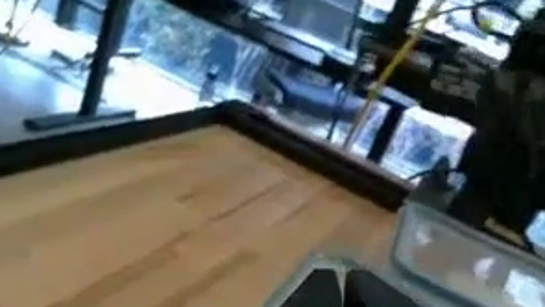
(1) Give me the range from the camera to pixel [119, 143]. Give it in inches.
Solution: About 26.2 in.
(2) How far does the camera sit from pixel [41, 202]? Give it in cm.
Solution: Its depth is about 50.1 cm.
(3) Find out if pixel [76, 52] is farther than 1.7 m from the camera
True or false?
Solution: True.
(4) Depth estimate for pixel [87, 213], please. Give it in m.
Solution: I'd say 0.507 m.
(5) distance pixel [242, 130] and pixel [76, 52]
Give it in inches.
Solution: Somewhere around 119.1 in.
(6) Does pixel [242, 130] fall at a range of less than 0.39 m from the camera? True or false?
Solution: False.
